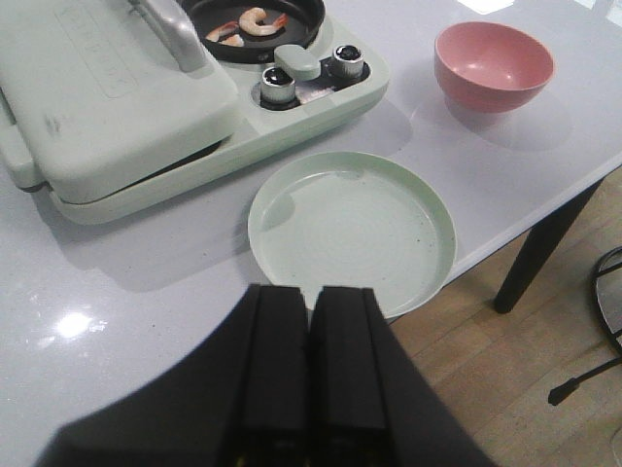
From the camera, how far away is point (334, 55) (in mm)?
484

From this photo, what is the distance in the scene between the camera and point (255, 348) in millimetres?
89

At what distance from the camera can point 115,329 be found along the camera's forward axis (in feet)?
1.228

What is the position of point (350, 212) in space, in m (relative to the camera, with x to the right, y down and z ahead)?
(0.037, 0.001, 0.455)

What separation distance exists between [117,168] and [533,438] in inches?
44.59

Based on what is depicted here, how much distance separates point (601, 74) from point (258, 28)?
1.493 feet

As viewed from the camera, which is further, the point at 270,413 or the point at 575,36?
the point at 575,36

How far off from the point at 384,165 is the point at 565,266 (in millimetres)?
1150

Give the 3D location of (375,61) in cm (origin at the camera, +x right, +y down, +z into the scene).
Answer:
(6.9, -16.2, 51.8)

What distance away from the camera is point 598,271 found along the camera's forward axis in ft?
4.452

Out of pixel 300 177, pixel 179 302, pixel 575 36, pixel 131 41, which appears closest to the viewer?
pixel 179 302

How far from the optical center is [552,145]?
543 mm

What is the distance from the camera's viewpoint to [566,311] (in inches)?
51.38

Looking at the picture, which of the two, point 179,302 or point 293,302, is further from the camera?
point 179,302

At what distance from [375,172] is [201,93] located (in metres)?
0.189

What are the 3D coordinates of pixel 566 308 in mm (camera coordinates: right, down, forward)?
(693, 264, 1309)

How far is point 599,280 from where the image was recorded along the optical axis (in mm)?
1366

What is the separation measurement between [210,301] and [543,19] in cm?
64.3

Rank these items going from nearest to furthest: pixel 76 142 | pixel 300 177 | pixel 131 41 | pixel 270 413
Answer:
pixel 270 413
pixel 76 142
pixel 131 41
pixel 300 177

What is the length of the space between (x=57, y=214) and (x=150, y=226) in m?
0.084

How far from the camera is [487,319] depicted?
127.1 centimetres

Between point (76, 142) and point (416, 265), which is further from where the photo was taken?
point (416, 265)

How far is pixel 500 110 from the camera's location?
528mm
